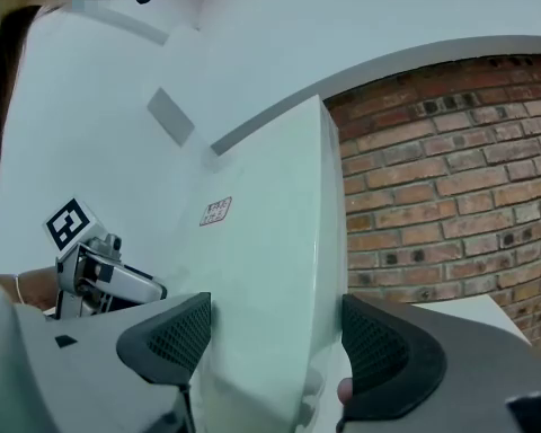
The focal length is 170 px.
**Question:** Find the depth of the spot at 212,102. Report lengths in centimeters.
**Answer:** 55.9 centimeters

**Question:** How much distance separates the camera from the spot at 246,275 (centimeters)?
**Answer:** 9.5 centimeters

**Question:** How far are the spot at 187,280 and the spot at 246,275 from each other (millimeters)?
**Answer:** 58 millimeters

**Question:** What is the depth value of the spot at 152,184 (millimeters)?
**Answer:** 571 millimeters

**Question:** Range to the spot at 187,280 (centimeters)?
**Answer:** 12.1 centimeters

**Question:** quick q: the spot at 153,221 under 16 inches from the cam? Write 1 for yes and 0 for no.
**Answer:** 0

